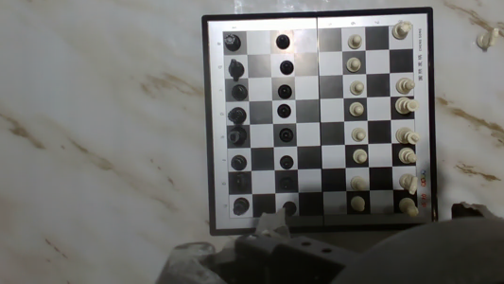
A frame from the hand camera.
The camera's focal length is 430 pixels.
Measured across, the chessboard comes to 218 millimeters.
